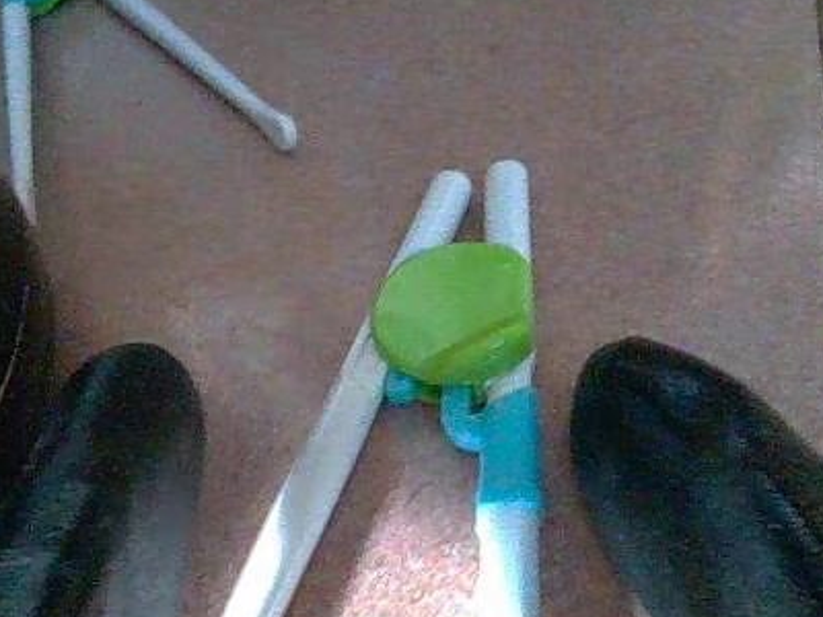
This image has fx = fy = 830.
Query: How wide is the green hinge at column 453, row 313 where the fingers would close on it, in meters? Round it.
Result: My estimate is 0.02 meters.
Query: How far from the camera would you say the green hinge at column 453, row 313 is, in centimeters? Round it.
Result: Maybe 11 centimeters.
